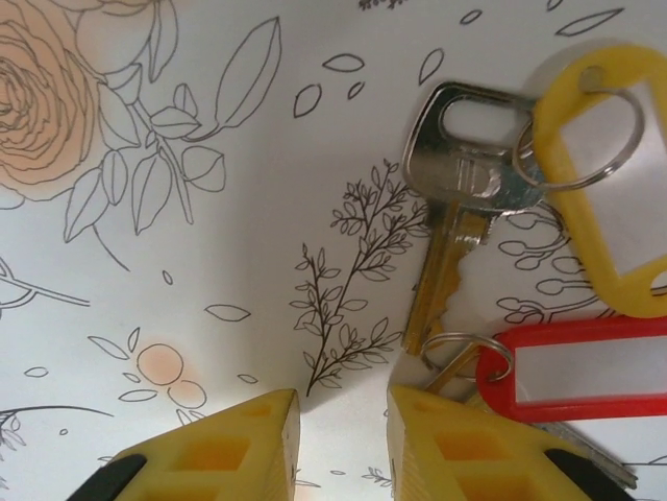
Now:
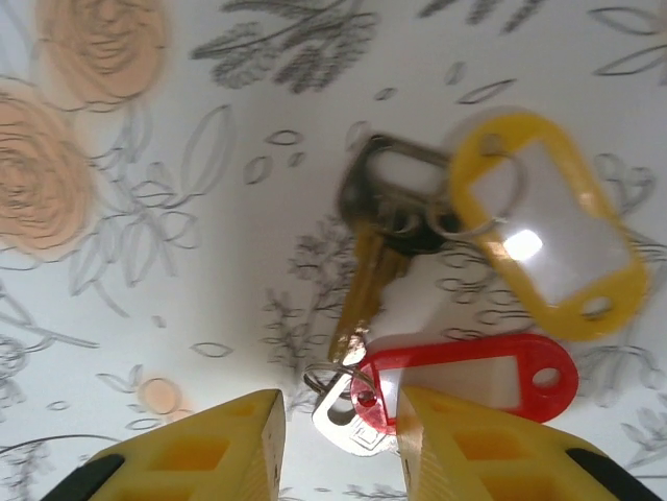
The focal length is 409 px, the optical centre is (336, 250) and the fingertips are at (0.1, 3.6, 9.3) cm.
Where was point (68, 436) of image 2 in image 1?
[46, 407]
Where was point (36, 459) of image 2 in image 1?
[5, 432]
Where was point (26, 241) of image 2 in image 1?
[10, 174]
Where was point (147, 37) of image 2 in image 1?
out of view
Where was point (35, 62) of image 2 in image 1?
out of view
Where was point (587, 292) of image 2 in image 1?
[662, 264]
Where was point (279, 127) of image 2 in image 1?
[340, 49]
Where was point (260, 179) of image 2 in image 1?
[310, 111]
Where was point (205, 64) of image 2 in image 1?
out of view
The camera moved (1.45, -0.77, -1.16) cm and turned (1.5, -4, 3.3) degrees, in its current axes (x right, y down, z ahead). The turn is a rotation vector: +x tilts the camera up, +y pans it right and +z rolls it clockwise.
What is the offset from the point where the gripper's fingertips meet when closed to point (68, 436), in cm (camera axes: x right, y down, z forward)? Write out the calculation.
In image 1: (46, 407)
Lens distortion: small
With the camera's turn undone = (46, 407) rotated by (-1.5, 4, -3.3) degrees = (93, 427)
Shift in x = 93 - 68 = 25 px
Pixels from centre = 93 - 336 = -243 px
Depth = (focal length · move right - pixels from centre · move ahead) / shift = (409 · 1.45 - (-243) · (-1.16)) / 25 = (593.05 - 281.88) / 25 = 311.17 / 25 = 12.4 cm
Right of the camera ≈ -8.3 cm
Down from the camera ≈ 5.7 cm
From the fingertips = (right, down, depth) - fingertips = (-8.3, 5.7, 12.4) - (0.1, 3.6, 9.3) = (-8.4, 2.1, 3.1) cm
Would closing now pinch that exact spot? no
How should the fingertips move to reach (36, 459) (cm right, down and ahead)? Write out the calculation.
In image 1: (5, 432)
Lens distortion: small
With the camera's turn undone = (5, 432) rotated by (-1.5, 4, -3.3) degrees = (57, 453)
Shift in x = 57 - 36 = 21 px
Pixels from centre = 57 - 336 = -279 px
Depth = (focal length · move right - pixels from centre · move ahead) / shift = (409 · 1.45 - (-279) · (-1.16)) / 21 = (593.05 - 323.64) / 21 = 269.41 / 21 = 12.8 cm
Right of the camera = (x - centre x) · depth / focal length = (36 - 336) · 12.8 / 409 = -9.4 cm
Down from the camera = (y - centre y) · depth / focal length = (459 - 250) · 12.8 / 409 = 6.5 cm
From the fingertips = (right, down, depth) - fingertips = (-9.4, 6.5, 12.8) - (0.1, 3.6, 9.3) = (-9.5, 2.9, 3.5) cm
Would closing now pinch that exact spot? no
